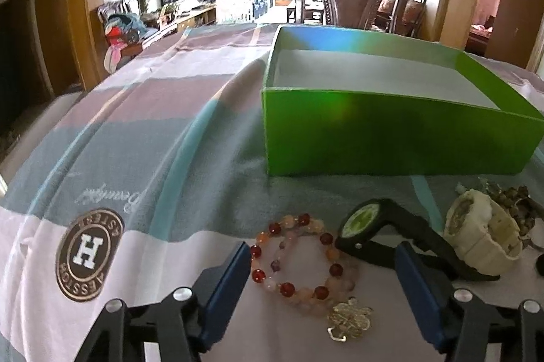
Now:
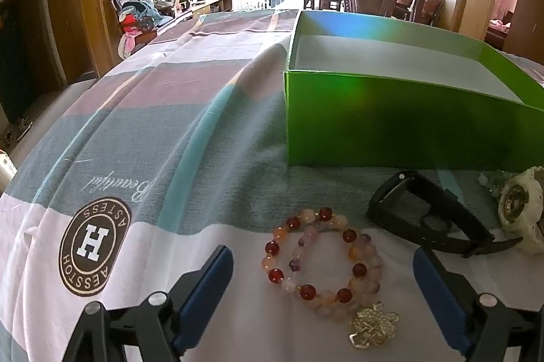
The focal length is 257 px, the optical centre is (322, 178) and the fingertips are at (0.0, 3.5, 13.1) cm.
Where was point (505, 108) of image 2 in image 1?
[480, 114]
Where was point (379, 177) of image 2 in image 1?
[357, 184]
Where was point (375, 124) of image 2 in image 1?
[349, 135]
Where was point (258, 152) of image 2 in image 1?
[241, 164]
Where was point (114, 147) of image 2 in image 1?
[105, 161]
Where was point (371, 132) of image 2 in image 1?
[346, 143]
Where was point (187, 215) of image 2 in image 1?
[176, 223]
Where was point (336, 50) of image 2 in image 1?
[315, 65]
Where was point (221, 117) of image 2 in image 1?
[206, 130]
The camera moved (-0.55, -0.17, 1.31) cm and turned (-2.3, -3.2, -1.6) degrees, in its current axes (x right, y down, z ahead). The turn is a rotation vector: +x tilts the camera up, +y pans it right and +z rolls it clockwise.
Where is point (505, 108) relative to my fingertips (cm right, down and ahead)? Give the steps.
Match in image 1: (480, 114)
Lens distortion: too large to triangulate
Estimated depth ~ 14.4 cm
Right of the camera ~ 13.2 cm
Down from the camera ~ -5.0 cm
Offset = (right, down, depth) - fingertips = (13.2, -5.0, 14.4) - (0.0, 3.5, 13.1) = (13.2, -8.5, 1.3) cm
If I closed now, would that point be between the fingertips? no
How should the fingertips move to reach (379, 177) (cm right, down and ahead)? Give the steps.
Match in image 1: (357, 184)
Lens distortion: too large to triangulate
Estimated depth ~ 18.0 cm
Right of the camera = (x - centre x) * depth / focal length = (379 - 322) * 18.0 / 257 = 4.0 cm
Down from the camera = (y - centre y) * depth / focal length = (177 - 178) * 18.0 / 257 = -0.1 cm
Offset = (right, down, depth) - fingertips = (4.0, -0.1, 18.0) - (0.0, 3.5, 13.1) = (4.0, -3.6, 4.9) cm
If I closed now, would that point be between the fingertips? no
